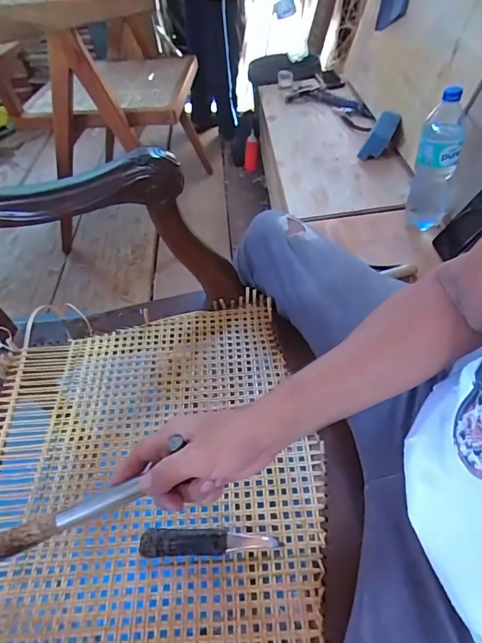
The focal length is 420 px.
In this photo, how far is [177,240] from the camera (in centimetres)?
58.8

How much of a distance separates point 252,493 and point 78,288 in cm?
110.4

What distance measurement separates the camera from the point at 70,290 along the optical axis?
139.9 centimetres

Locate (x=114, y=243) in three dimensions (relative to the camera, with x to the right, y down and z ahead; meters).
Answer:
(-0.443, -0.275, 1.474)

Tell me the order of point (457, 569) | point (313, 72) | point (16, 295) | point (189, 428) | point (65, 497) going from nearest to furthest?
point (457, 569) → point (189, 428) → point (65, 497) → point (16, 295) → point (313, 72)

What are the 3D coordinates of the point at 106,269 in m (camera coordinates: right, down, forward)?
(-0.442, -0.170, 1.383)

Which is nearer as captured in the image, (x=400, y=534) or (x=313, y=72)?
(x=400, y=534)

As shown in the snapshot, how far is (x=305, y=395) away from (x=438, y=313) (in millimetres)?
152

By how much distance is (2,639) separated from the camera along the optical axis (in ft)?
1.320

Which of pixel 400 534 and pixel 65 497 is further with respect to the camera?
pixel 65 497

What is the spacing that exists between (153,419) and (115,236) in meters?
1.097

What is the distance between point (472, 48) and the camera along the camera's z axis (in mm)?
965

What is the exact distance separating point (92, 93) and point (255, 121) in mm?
1055

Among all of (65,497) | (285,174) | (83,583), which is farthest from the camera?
(285,174)

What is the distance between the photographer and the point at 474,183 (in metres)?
0.829

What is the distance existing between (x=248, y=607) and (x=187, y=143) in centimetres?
179.8

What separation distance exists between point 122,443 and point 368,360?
1.074ft

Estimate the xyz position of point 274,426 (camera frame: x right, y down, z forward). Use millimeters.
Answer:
(30, 94, 379)

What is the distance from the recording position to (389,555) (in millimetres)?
382

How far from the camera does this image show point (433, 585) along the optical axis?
0.357 m

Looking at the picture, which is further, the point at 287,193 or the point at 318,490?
the point at 287,193

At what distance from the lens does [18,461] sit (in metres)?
0.523

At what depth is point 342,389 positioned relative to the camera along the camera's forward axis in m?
0.394
